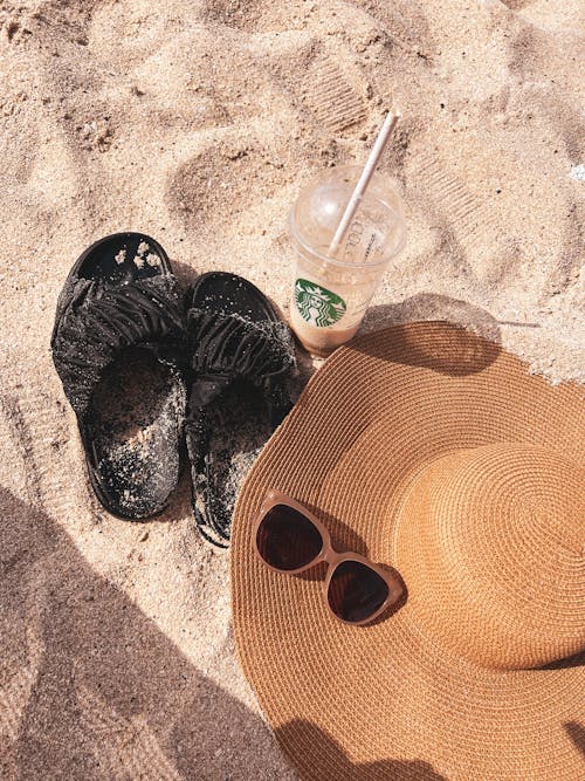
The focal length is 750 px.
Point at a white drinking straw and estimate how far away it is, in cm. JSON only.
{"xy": [364, 180], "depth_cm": 56.9}
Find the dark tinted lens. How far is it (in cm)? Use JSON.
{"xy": [288, 539], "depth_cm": 63.3}
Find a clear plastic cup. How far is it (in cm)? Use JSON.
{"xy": [352, 262], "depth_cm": 62.6}
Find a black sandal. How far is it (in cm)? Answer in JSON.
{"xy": [124, 369], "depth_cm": 75.7}
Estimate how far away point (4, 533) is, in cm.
70.4
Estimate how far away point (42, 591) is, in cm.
69.2
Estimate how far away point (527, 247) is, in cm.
86.0
